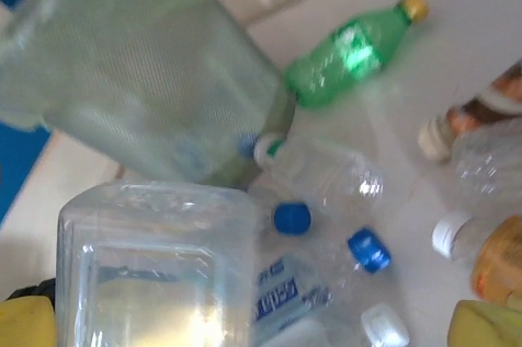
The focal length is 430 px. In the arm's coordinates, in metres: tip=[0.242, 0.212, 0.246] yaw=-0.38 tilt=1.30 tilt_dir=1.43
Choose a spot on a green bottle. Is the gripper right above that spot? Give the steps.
Green bottle: at (362, 46)
Where the gripper would land: below the image
Offset right in the image ≈ -0.009 m
Offset up in the image ≈ 0.340 m
Image right, in the arm's axes = (cos(yaw), sin(yaw)) = (cos(-0.38), sin(-0.38)) = (0.929, -0.371)
Image up, in the arm's axes = (-sin(yaw), cos(yaw)) = (0.371, 0.929)
Move = offset right × image right + offset up × image up = -0.009 × (0.929, -0.371) + 0.340 × (0.371, 0.929) = (0.118, 0.319) m
New position = tip + move = (0.242, 0.212) + (0.118, 0.319) = (0.360, 0.531) m
Length of the move = √(0.118² + 0.319²) = 0.340 m
Lined up (within 0.02 m)? 0.340 ≥ 0.02, so no
